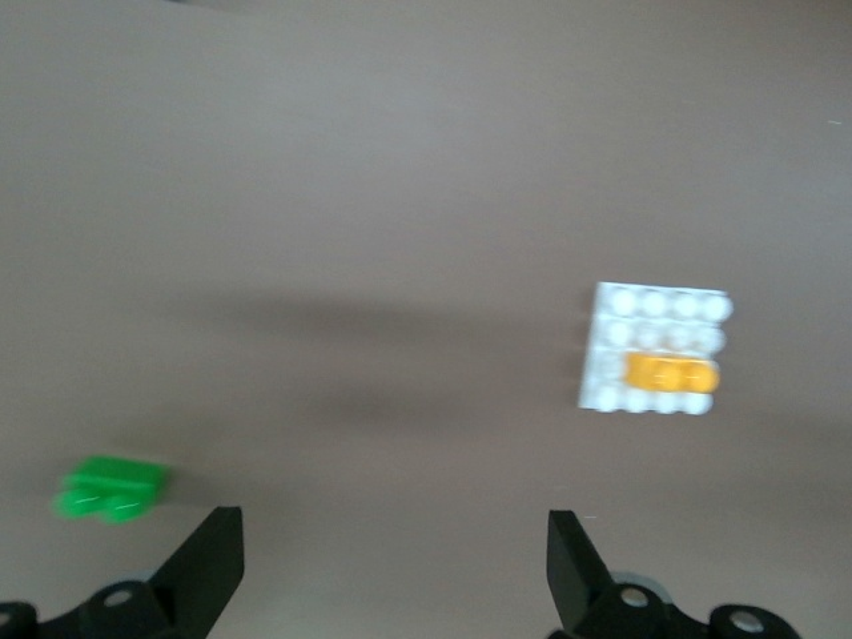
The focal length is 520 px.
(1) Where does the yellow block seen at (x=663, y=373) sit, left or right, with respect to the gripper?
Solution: From what I can see, right.
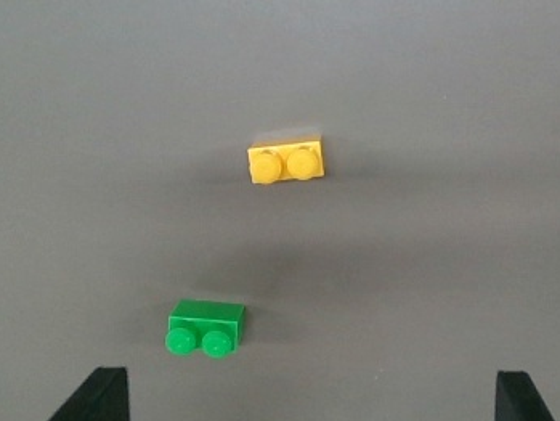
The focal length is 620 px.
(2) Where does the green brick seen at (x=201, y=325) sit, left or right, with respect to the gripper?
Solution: From what I can see, left.
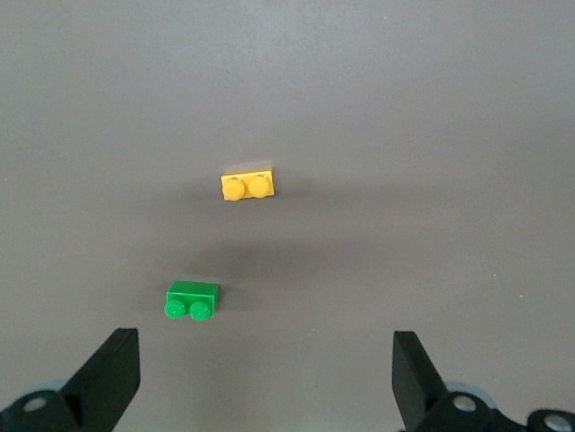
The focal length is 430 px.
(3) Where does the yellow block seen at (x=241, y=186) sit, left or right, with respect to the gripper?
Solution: From what I can see, left.
